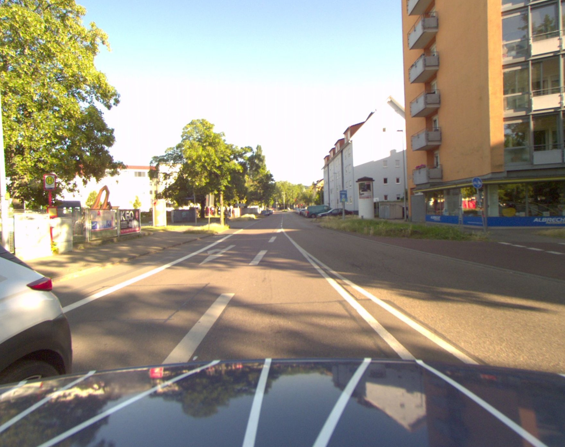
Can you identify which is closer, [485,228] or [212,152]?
[485,228]

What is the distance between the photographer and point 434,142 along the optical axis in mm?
21825

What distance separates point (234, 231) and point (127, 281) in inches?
656

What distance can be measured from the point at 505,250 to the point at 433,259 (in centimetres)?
311

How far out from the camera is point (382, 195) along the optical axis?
48.1m

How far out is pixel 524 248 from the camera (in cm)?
1140

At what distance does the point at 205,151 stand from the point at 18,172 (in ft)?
44.6

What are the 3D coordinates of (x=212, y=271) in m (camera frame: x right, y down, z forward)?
(-2.04, 1.36, 8.29)

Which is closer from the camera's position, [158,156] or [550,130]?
[550,130]

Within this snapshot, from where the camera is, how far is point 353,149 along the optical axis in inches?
1883

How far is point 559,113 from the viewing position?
49.4 feet

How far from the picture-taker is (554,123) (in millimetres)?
16199

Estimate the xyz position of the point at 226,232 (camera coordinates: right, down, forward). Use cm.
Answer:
(-471, 71, 2374)

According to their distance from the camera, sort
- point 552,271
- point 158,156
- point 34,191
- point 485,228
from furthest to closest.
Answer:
point 158,156, point 485,228, point 34,191, point 552,271

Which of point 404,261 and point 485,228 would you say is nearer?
point 404,261

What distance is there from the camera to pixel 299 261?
31.0 feet

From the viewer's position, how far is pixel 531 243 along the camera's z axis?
12.4m

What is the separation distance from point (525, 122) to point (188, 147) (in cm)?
2168

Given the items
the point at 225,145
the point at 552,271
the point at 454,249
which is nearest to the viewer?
the point at 552,271

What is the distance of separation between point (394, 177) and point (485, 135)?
31.4 meters

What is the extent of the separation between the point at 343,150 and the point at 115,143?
47.0 meters

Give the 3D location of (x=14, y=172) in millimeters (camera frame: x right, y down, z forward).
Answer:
(-10184, -1918, 10518)

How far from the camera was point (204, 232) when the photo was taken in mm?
21502
